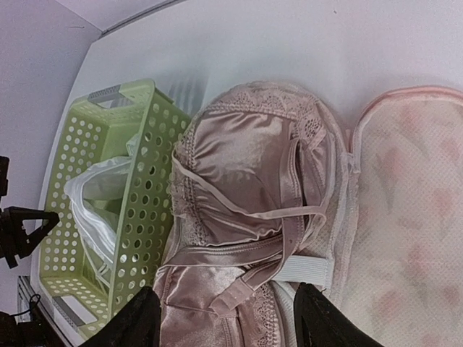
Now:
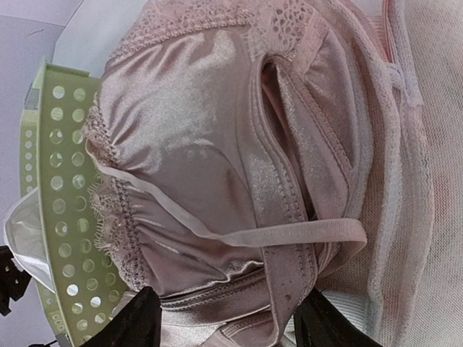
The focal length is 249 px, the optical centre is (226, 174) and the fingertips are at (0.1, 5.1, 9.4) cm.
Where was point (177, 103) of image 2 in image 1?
[240, 146]
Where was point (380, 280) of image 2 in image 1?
[334, 245]
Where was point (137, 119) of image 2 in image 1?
[214, 148]
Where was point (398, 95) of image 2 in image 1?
[350, 167]
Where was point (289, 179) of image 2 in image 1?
[298, 191]
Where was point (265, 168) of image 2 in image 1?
[289, 185]
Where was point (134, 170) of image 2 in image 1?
[203, 176]
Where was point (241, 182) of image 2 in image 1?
[269, 194]
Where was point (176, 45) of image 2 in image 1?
[251, 116]
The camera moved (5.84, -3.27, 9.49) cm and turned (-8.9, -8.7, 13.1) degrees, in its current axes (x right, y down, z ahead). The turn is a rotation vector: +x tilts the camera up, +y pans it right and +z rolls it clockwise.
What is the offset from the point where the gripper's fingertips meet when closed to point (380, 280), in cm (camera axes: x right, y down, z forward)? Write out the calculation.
In image 1: (334, 245)
Lens distortion: too large to triangulate
Depth by eye ≈ 7.8 cm
Right of the camera ≈ 6.0 cm
Down from the camera ≈ 4.1 cm
From the fingertips = (right, down, depth) - fingertips = (6.0, 4.1, 7.8) - (0.1, 5.1, 9.4) = (5.9, -1.0, -1.6) cm
Would closing now pinch that exact spot? no
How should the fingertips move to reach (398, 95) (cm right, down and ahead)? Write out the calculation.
In image 1: (350, 167)
Lens distortion: too large to triangulate
Depth by eye ≈ 7.5 cm
Right of the camera ≈ 6.5 cm
Down from the camera ≈ -3.0 cm
From the fingertips = (right, down, depth) - fingertips = (6.5, -3.0, 7.5) - (0.1, 5.1, 9.4) = (6.4, -8.1, -1.9) cm
Would closing now pinch that exact spot? no
